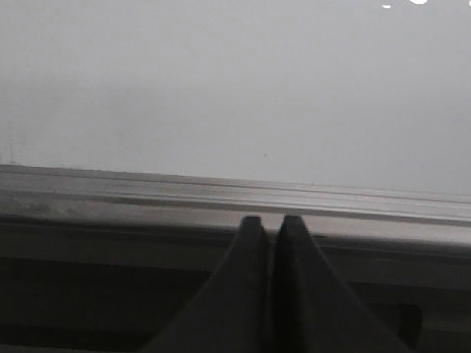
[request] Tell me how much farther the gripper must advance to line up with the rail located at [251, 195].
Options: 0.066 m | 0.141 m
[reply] 0.066 m
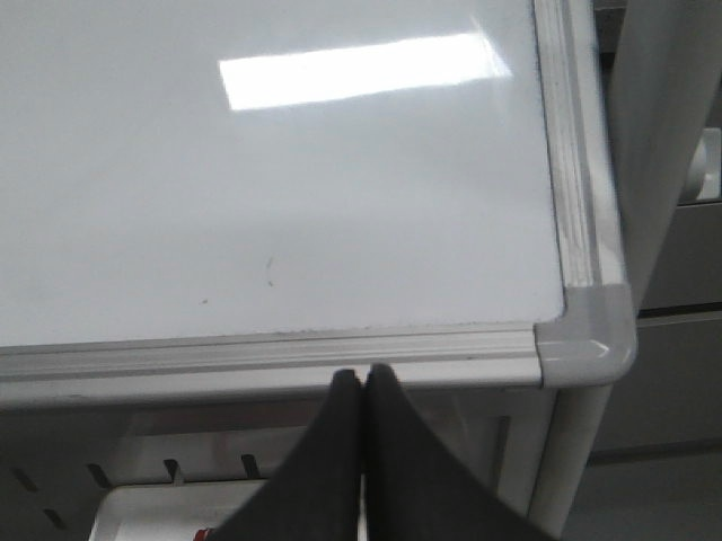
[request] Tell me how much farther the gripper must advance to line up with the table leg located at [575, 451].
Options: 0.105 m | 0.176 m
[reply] 0.105 m
